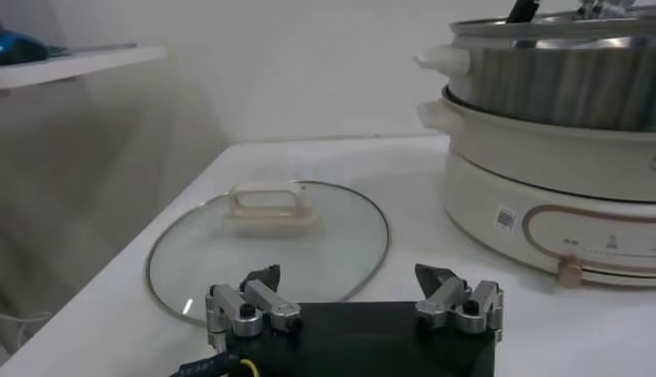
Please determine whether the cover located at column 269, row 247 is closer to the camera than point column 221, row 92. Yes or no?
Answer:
yes
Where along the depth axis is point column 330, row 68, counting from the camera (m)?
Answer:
0.668 meters
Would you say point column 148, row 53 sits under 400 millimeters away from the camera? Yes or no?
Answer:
no
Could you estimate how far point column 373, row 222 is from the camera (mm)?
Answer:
425 millimeters
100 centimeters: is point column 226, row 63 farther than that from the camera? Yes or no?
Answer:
no
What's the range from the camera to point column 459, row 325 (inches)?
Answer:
6.0 inches
